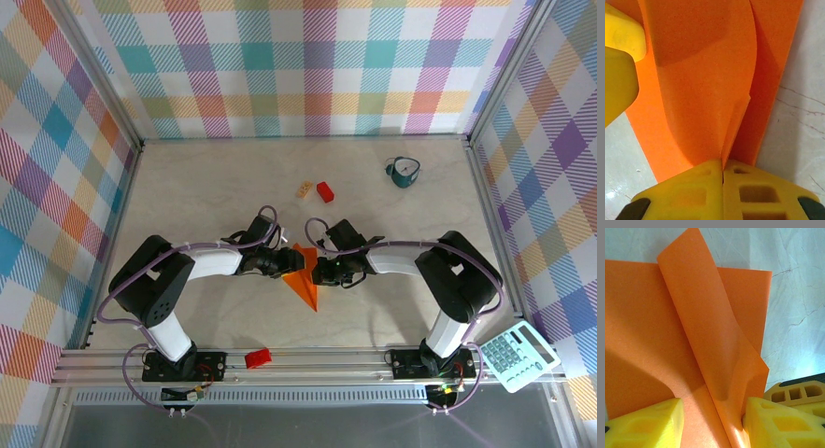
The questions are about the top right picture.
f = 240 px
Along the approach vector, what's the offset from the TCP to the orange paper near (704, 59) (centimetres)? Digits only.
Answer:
0.9
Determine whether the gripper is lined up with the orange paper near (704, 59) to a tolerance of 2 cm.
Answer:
nope
